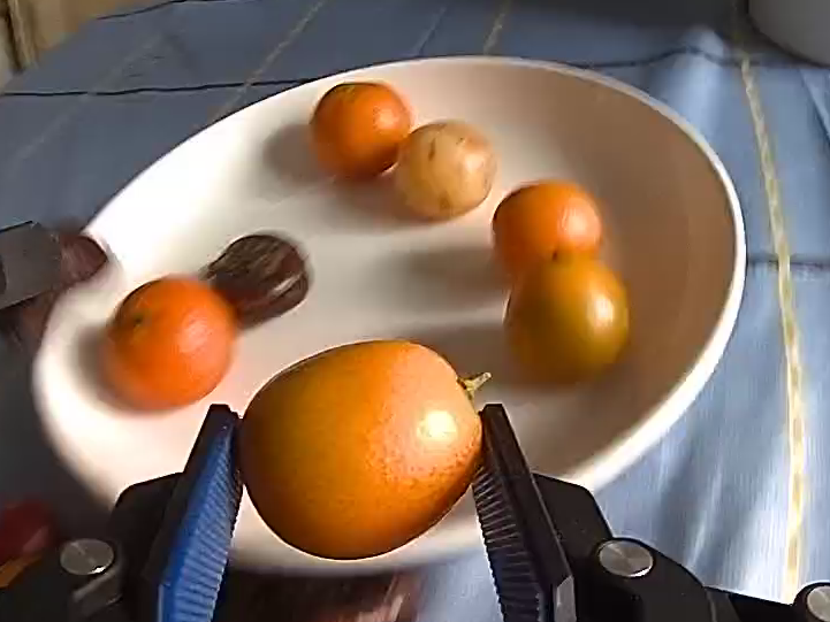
### Do you know how wide the pale round fruit near (441,175) is, in m? Just the number.
0.04

### The oval orange fruit near (364,439): how wide, in m? Just the number.
0.04

### Of the oval orange fruit near (364,439) and the pale round fruit near (441,175), which is a longer way from the camera?
pale round fruit

